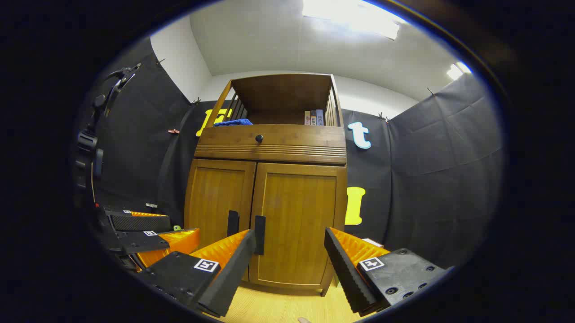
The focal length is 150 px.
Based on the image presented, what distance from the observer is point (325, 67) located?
170.2 cm

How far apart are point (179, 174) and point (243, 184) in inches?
34.90

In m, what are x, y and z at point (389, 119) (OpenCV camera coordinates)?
(1.008, -0.516, 1.118)

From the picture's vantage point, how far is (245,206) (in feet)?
1.357

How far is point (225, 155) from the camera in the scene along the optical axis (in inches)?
18.65

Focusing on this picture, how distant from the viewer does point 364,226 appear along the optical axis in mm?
866

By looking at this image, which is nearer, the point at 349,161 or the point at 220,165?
the point at 220,165

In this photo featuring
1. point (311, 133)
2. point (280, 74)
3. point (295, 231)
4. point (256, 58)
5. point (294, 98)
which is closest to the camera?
point (295, 231)

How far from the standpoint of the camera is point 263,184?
0.430 meters

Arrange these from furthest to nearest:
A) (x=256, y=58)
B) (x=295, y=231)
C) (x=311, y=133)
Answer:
(x=256, y=58), (x=311, y=133), (x=295, y=231)

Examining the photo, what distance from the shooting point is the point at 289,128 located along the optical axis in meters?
0.493

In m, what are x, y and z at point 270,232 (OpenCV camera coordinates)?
(-0.054, 0.226, 0.383)

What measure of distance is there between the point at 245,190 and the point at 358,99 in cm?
197.1

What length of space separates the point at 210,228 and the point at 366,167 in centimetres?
107.3

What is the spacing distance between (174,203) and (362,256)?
122.5 centimetres

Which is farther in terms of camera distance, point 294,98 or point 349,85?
point 349,85

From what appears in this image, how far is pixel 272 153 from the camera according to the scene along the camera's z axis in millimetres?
461

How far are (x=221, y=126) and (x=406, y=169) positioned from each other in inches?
48.61

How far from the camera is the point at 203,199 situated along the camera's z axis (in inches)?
16.87

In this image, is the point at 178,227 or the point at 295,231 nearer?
the point at 295,231

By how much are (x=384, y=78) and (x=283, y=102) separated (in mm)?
2141

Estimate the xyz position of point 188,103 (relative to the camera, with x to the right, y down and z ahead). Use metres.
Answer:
(-1.043, -0.730, 1.105)

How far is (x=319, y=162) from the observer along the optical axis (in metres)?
0.434
